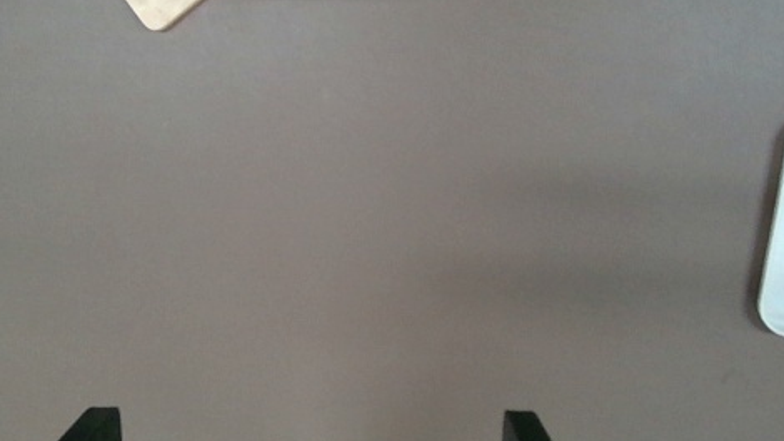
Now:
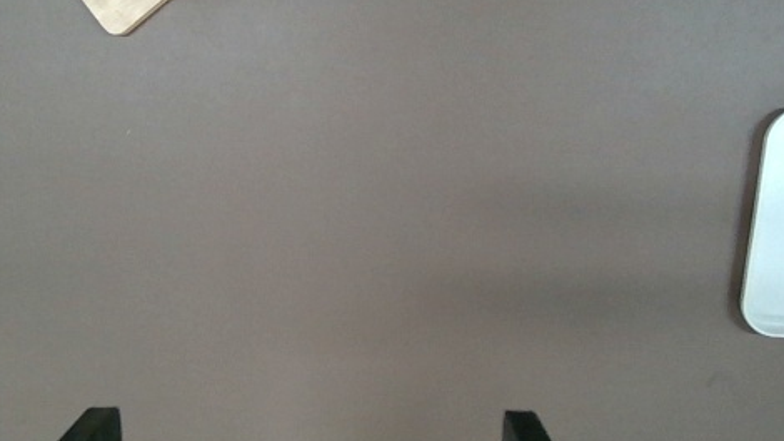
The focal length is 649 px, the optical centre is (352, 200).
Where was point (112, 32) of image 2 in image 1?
[151, 28]
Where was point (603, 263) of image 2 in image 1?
[623, 260]
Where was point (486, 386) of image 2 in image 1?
[505, 377]
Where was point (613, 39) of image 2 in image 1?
[639, 42]
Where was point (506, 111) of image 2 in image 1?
[532, 111]
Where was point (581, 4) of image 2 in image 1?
[609, 7]
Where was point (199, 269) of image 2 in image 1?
[230, 258]
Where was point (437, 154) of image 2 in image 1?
[464, 152]
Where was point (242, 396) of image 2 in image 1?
[270, 380]
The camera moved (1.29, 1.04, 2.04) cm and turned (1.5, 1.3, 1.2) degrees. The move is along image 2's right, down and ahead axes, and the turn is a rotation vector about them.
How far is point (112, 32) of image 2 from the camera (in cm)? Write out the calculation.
Match in image 1: (151, 28)
Lens distortion: small
Without the rotation = (151, 28) rotated by (-1.5, -1.3, -1.2) degrees = (133, 49)
Disparity in x = 133 - 112 = 21 px
Pixels from centre = 133 - 352 = -219 px
Depth = (focal length * move right - pixels from centre * move ahead) / disparity = (649 * 1.29 - (-219) * 2.04) / 21 = (837.21 - (-446.76)) / 21 = 1283.97 / 21 = 61.1 cm
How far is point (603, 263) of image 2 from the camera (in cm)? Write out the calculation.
Match in image 1: (623, 260)
Lens distortion: small
Without the rotation = (623, 260) rotated by (-1.5, -1.3, -1.2) degrees = (608, 271)
Disparity in y = 271 - 263 = 8 px, too small to triangulate
Depth ~ 62.9 cm
